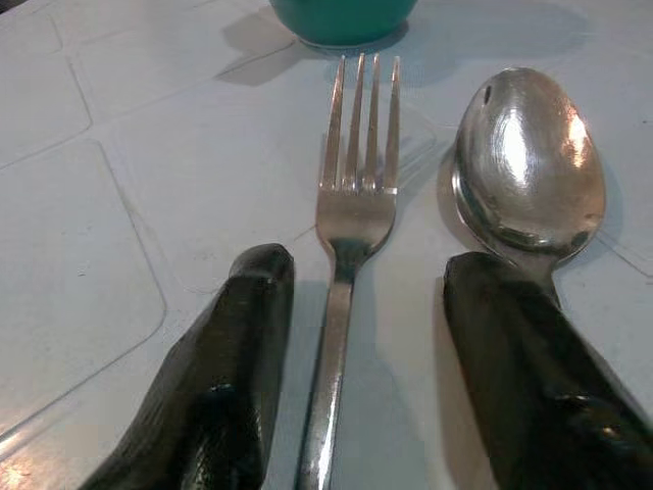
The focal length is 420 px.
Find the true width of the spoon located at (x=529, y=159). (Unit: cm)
I'd estimate 4.9cm.

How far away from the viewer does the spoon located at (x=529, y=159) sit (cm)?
Around 11.1cm.

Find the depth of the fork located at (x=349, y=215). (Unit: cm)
12.4cm or so.

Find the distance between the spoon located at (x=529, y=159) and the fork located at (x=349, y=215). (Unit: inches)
They're about 2.0in apart.

